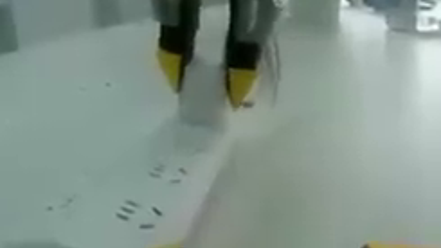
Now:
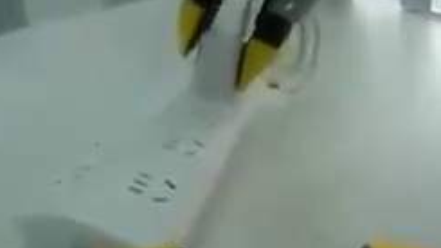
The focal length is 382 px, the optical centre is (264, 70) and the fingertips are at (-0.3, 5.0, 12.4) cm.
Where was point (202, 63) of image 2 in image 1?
[186, 90]
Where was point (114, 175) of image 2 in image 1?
[102, 202]
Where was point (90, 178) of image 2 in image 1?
[79, 205]
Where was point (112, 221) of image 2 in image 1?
out of view
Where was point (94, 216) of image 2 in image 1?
[84, 243]
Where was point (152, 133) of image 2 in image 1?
[137, 161]
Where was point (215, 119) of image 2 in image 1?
[199, 145]
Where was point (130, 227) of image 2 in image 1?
out of view
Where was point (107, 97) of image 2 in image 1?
[94, 123]
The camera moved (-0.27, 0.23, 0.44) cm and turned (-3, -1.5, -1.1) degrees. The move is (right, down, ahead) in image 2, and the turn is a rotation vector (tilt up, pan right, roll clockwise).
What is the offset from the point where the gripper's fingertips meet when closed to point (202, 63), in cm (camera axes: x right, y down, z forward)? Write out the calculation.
Match in image 1: (186, 90)
Lens distortion: small
Corrected for the turn = (186, 90) rotated by (3, 1.5, 1.1) degrees = (196, 69)
Disparity in x = 196 − 202 = -6 px, too small to triangulate
Estimated depth ≈ 30.0 cm
Right of the camera = (x − centre x) × depth / focal length = (202 − 264) × 30.0 / 382 = -4.9 cm
Down from the camera = (y − centre y) × depth / focal length = (63 − 70) × 30.0 / 382 = -0.5 cm
Offset = (right, down, depth) − fingertips = (-4.9, -0.5, 30.0) − (-0.3, 5.0, 12.4) = (-4.6, -5.5, 17.6) cm
Between the fingers? no
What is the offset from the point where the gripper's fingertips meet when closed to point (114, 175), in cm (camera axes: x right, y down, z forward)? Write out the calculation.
Match in image 1: (102, 202)
Lens distortion: too large to triangulate
Estimated depth ≈ 19.6 cm
Right of the camera ≈ -8.4 cm
Down from the camera ≈ 5.9 cm
Offset = (right, down, depth) − fingertips = (-8.4, 5.9, 19.6) − (-0.3, 5.0, 12.4) = (-8.1, 0.9, 7.2) cm
Between the fingers? no
